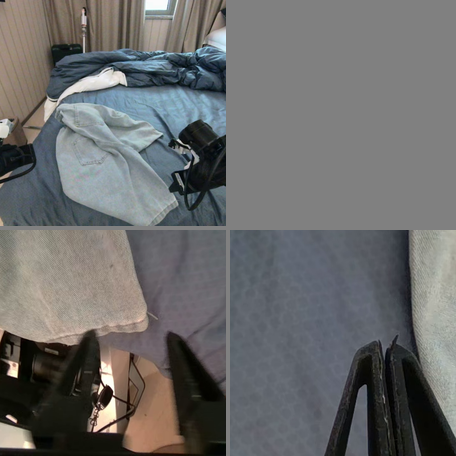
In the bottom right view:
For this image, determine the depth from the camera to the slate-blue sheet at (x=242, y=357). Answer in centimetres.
Approx. 22.5 centimeters
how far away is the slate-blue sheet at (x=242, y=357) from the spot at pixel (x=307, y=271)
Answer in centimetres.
Approx. 6.8 centimeters
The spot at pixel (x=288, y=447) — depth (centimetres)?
Approx. 22.4 centimeters
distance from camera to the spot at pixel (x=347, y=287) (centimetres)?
Approx. 24.4 centimeters
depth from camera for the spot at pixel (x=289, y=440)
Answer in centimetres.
Approx. 22.4 centimeters
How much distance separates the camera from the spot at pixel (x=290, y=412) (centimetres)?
Approx. 22.4 centimeters
